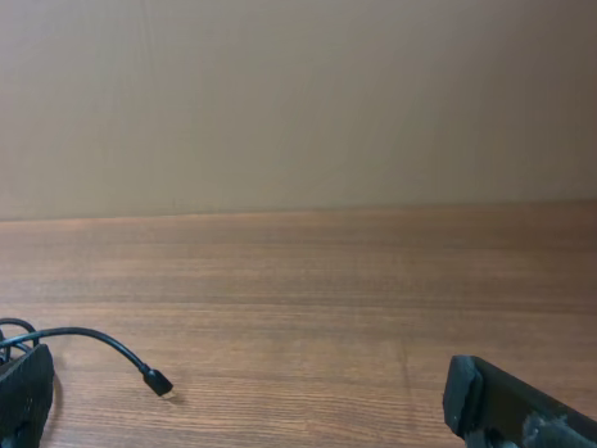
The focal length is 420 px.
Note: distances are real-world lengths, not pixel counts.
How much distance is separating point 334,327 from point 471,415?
1.010 feet

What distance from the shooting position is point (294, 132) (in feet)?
1.944

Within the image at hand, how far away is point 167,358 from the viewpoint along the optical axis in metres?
0.361

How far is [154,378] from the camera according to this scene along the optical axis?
1.022 feet

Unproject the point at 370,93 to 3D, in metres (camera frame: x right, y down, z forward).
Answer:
(0.094, -0.175, 0.568)

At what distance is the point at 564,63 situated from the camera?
55.0cm

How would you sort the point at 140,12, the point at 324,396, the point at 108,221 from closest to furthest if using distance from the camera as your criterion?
the point at 324,396, the point at 140,12, the point at 108,221

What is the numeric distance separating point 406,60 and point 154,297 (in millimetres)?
428

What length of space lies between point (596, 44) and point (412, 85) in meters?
0.214

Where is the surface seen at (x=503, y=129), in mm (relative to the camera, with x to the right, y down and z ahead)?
(273, -127, 586)

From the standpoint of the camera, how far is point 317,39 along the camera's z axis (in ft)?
1.769

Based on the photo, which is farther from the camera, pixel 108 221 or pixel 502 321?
pixel 108 221

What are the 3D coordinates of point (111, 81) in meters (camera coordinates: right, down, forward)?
(-0.266, -0.203, 0.564)

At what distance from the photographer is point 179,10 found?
525mm

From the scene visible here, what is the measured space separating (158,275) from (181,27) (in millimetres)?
325

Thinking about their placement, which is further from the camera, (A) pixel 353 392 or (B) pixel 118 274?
(B) pixel 118 274

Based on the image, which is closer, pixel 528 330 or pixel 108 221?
pixel 528 330

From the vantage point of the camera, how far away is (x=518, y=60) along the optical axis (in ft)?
1.801

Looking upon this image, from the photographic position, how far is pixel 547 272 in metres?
0.463

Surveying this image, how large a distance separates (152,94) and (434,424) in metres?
0.519

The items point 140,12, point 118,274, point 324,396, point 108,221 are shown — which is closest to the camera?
point 324,396

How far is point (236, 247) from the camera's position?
0.543 meters

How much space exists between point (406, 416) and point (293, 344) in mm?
111
